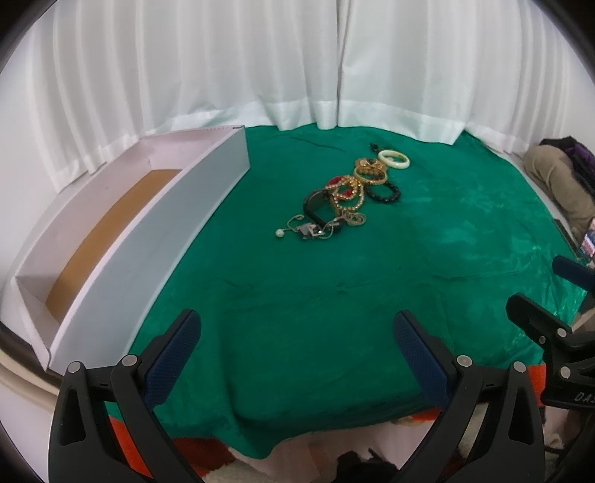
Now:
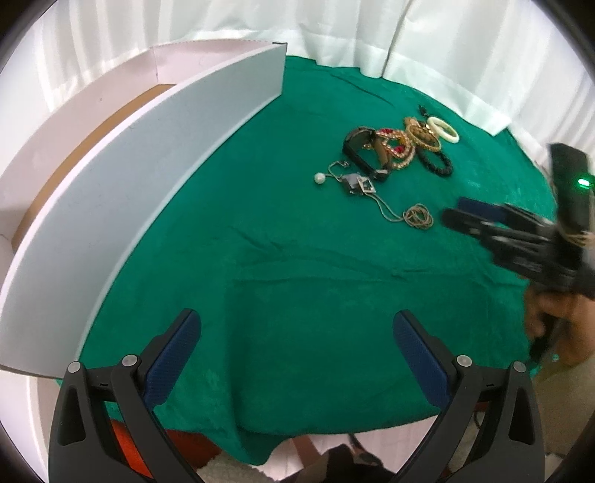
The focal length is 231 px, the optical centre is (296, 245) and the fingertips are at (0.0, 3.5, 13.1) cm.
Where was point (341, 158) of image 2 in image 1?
[297, 215]
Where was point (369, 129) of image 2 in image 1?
[323, 190]
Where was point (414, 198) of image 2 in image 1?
[361, 230]
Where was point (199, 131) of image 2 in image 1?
[189, 214]
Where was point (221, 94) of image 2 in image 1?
[200, 183]
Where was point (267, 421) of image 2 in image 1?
[257, 409]
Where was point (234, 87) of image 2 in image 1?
[209, 176]
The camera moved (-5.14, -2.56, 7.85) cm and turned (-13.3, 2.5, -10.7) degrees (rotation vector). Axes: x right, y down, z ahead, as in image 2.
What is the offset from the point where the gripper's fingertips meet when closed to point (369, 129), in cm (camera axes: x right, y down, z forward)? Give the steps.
In image 1: (323, 190)
Lens distortion: too large to triangulate
Estimated depth ≈ 27.2 cm
Right of the camera ≈ 9.9 cm
Down from the camera ≈ -15.7 cm
Offset = (right, down, depth) - fingertips = (9.9, -15.7, 27.2) - (0.0, 3.5, 13.1) = (9.9, -19.2, 14.1) cm
If I closed now, would that point be between the fingertips? no
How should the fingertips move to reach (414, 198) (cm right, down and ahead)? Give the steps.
In image 1: (361, 230)
Lens distortion: too large to triangulate
Estimated depth ≈ 24.3 cm
Right of the camera ≈ 13.9 cm
Down from the camera ≈ -5.6 cm
Offset = (right, down, depth) - fingertips = (13.9, -5.6, 24.3) - (0.0, 3.5, 13.1) = (13.9, -9.1, 11.2) cm
If I closed now, would that point be between the fingertips? no
